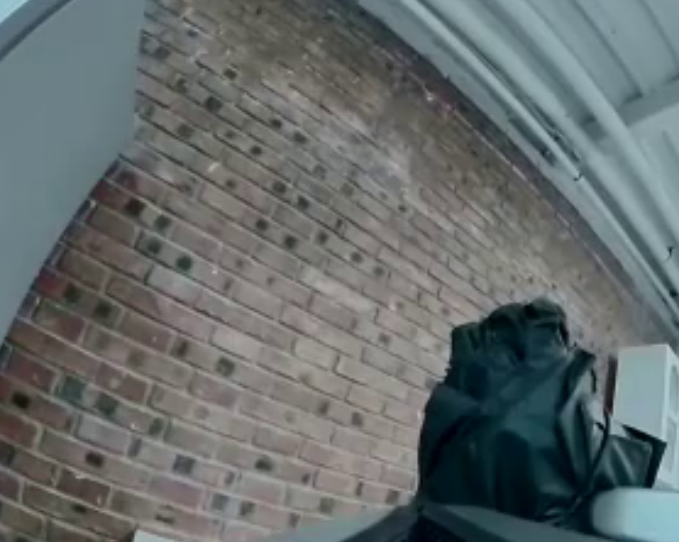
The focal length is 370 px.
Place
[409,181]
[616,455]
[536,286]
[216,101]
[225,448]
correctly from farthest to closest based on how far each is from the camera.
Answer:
[536,286], [409,181], [216,101], [225,448], [616,455]

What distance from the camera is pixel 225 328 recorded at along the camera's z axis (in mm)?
854

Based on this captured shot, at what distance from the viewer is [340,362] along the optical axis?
95.1 cm

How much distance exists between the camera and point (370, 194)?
1131mm

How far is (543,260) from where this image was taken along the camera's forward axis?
1.47 meters

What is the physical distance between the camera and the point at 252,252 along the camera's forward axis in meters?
0.93

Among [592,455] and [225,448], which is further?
[225,448]

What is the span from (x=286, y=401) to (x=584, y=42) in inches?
75.10

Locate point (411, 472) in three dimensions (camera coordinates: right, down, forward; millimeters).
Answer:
(194, 581, 943)

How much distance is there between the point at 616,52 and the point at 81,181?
79.43 inches

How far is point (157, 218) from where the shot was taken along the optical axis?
2.799 ft

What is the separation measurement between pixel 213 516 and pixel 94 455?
0.949 ft

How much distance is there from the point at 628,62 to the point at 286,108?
1556 mm

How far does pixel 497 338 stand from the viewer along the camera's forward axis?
20.7cm

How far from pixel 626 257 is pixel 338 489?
82.28 inches

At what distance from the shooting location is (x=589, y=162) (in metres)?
1.42

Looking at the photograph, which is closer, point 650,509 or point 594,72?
point 650,509

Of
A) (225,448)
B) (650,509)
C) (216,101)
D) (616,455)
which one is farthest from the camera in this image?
(216,101)

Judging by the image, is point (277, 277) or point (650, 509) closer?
point (650, 509)

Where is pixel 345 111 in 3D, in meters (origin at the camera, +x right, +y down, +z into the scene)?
(0.009, -0.520, 1.177)

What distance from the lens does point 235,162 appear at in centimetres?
97.2

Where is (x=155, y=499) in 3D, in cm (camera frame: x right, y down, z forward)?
(-41.7, 47.1, 68.2)

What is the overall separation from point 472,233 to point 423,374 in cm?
57.1
